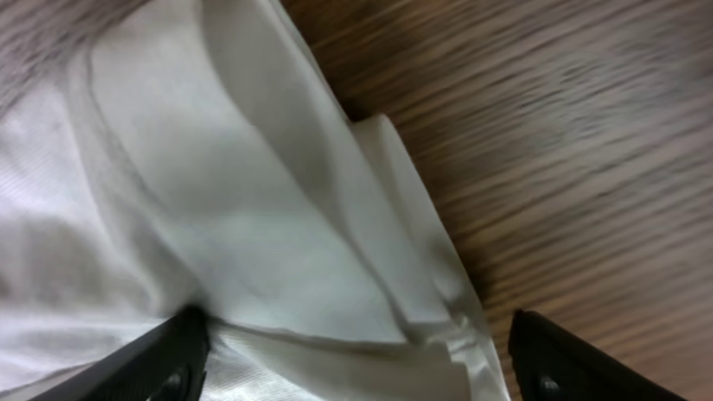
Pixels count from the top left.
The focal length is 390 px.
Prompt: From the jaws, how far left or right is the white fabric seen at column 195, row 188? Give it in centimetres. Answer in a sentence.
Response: The lateral shift required before the jaws line up with the white fabric seen at column 195, row 188 is 3.3 centimetres left.

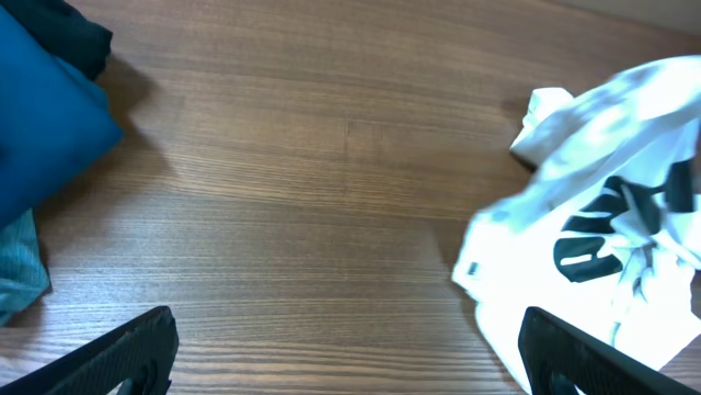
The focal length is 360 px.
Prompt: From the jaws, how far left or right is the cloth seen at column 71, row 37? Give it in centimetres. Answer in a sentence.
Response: The lateral shift required before the jaws line up with the cloth seen at column 71, row 37 is 21.4 centimetres left.

